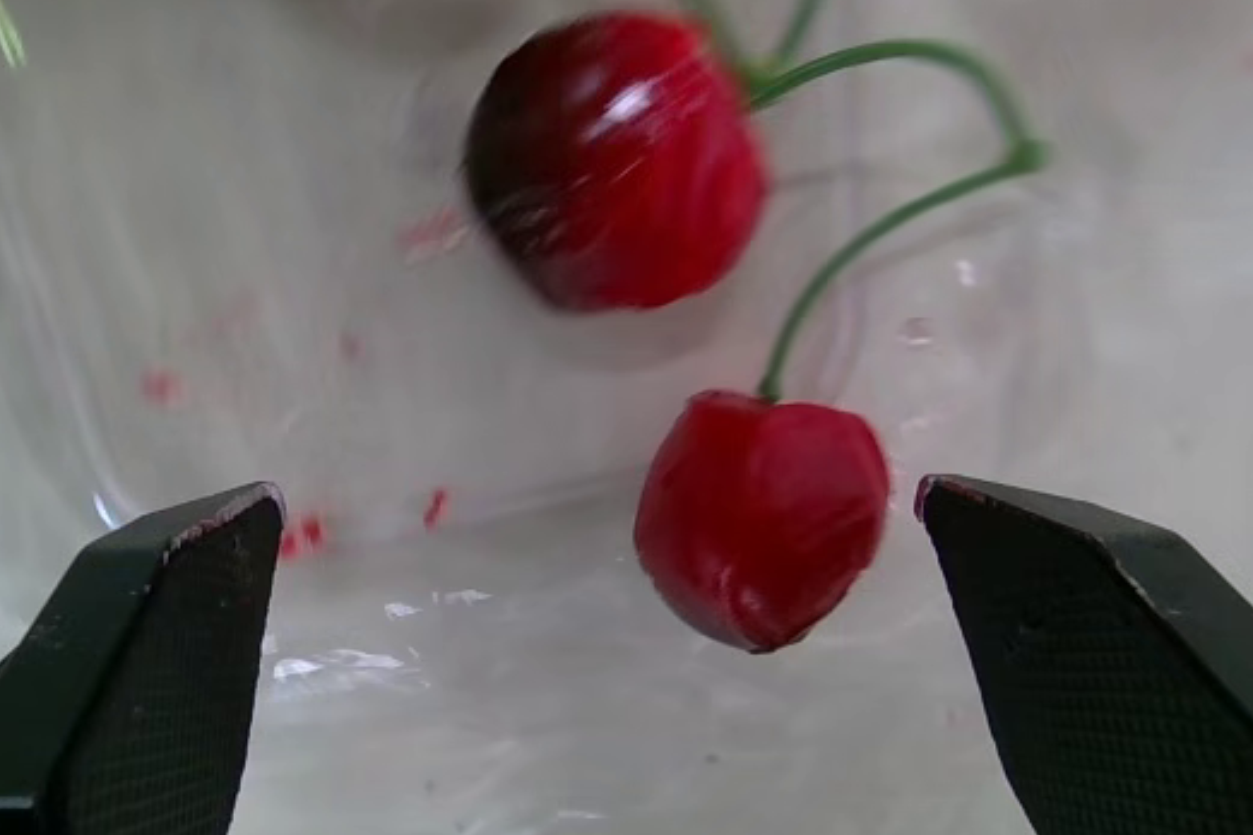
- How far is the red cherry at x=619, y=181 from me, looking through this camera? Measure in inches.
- 3.9 inches
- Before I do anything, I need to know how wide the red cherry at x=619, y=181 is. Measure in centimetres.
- 3.1 centimetres
